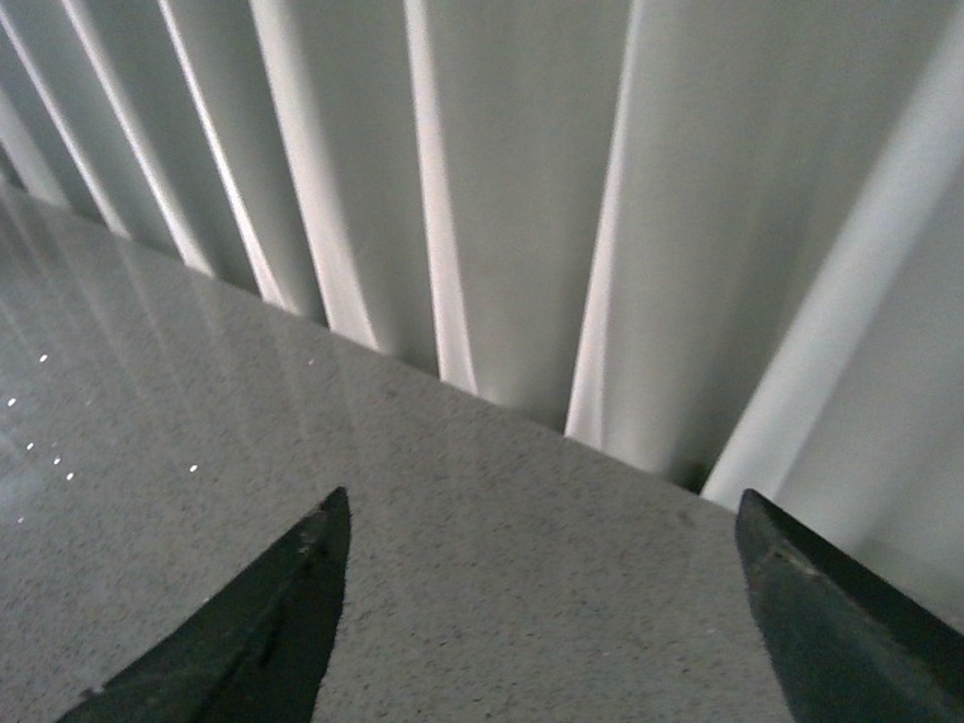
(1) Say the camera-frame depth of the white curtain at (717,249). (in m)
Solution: 0.360
